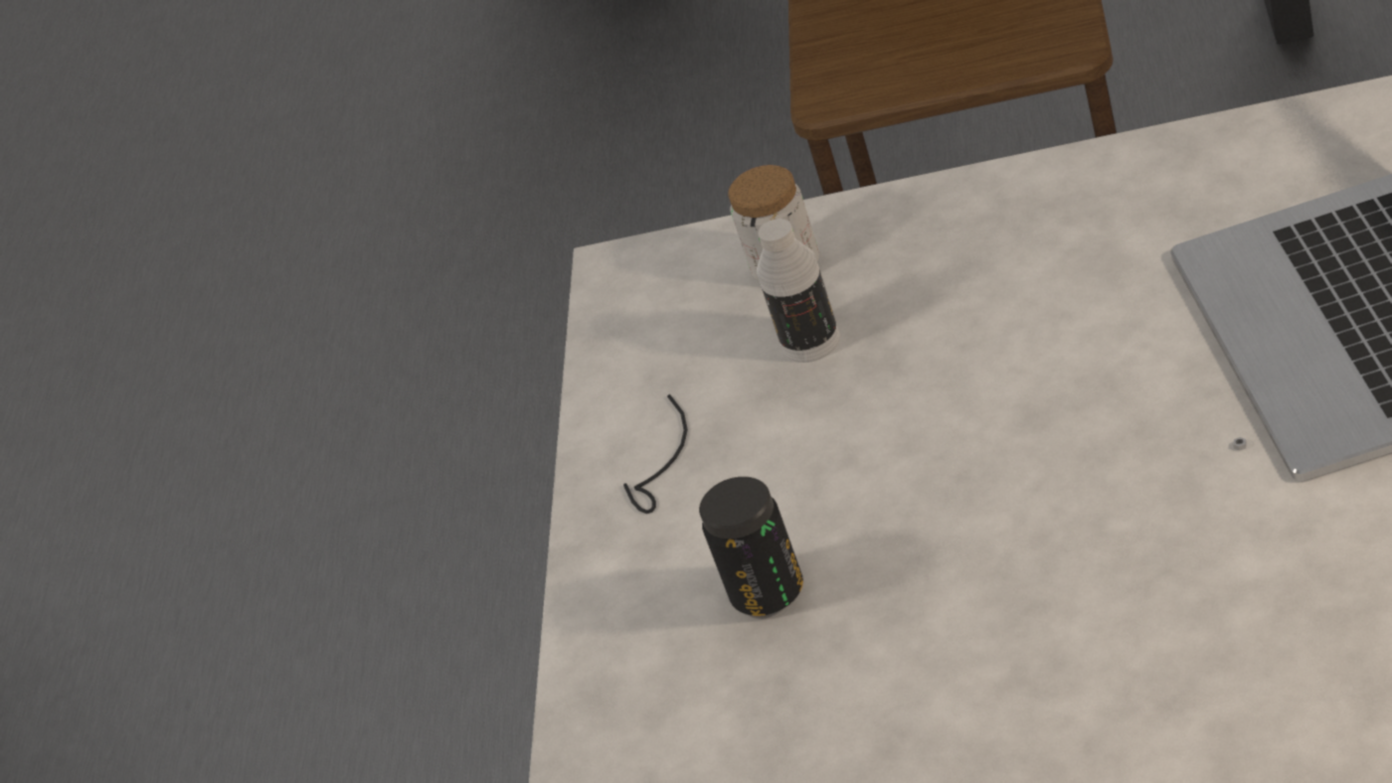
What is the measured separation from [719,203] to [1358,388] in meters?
2.13

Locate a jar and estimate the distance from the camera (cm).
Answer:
[750, 546], 194.1 cm

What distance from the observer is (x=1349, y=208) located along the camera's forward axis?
215.4 centimetres

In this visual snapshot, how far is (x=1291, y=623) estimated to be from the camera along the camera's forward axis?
1.84 metres

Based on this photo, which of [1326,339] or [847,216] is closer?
[1326,339]

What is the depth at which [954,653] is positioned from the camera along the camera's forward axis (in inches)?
75.39

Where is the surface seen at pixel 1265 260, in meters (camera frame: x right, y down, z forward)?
(0.495, -0.114, 2.135)

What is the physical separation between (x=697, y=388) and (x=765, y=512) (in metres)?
0.32

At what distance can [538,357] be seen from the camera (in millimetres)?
3868

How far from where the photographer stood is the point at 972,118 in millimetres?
4021

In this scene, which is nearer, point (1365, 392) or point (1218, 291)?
point (1365, 392)

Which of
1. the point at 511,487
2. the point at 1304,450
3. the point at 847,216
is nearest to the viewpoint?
the point at 1304,450

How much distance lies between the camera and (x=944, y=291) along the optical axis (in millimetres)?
2241

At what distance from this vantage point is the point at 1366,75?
12.549ft

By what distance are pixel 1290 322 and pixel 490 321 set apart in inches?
81.75

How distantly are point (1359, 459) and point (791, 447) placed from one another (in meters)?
0.48

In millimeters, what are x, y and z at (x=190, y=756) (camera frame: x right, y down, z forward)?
(-703, 508, 3418)

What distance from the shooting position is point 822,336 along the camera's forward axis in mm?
2205
